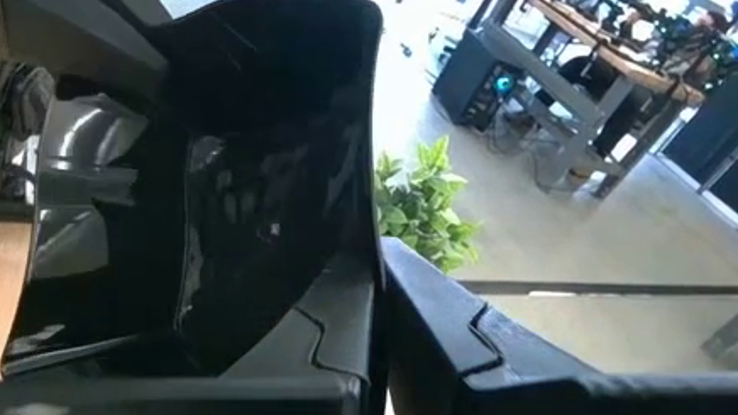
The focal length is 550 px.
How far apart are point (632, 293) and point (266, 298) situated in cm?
303.4

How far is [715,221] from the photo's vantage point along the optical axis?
14.443 ft

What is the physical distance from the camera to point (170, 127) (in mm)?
137

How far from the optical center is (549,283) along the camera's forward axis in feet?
8.328

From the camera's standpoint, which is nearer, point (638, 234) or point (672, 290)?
point (672, 290)

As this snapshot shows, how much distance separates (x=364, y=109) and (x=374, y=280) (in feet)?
0.138

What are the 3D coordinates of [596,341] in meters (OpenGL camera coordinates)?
(0.923, -0.541, -2.343)

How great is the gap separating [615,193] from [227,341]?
13.556ft

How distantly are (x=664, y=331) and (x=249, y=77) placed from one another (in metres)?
2.952

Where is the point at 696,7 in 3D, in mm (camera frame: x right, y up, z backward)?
(2208, 1353, -3762)

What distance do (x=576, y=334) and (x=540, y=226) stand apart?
0.775 metres

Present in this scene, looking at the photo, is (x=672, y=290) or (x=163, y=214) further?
(x=672, y=290)

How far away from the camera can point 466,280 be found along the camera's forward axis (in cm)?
225.9

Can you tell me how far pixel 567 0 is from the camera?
3.547 meters

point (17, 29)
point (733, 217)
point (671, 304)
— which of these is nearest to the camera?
point (17, 29)

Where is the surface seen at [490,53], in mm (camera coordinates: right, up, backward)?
(737, 948, -3377)

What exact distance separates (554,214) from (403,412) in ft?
10.662

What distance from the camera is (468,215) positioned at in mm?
2691

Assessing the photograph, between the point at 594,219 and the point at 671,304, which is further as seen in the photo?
the point at 594,219

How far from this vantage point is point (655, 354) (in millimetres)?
2470

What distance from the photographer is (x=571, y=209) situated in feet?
10.918

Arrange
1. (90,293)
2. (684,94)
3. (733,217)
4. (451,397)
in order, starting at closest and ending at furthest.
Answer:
(451,397), (90,293), (684,94), (733,217)

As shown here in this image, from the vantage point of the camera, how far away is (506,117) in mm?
3760
